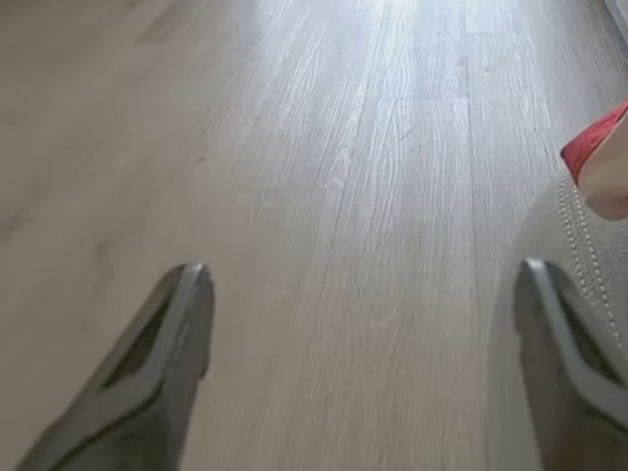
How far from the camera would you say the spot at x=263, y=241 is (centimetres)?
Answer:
103.1 centimetres.
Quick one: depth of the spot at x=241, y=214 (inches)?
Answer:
42.9 inches.
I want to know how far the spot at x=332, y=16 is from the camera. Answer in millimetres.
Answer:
1730 millimetres.
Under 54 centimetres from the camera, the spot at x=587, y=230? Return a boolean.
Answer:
True
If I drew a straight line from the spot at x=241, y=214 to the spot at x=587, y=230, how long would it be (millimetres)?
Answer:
721 millimetres.
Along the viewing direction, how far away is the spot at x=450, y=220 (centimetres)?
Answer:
101.7 centimetres.
